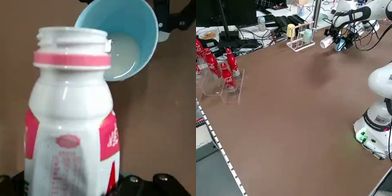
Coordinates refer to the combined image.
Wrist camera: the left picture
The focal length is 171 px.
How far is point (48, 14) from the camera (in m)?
0.24
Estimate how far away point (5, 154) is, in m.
0.27
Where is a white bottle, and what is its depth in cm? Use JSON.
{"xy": [72, 127], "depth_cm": 7.6}
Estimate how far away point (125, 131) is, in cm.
23.2
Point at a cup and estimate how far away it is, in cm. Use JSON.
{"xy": [126, 40], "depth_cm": 21.3}
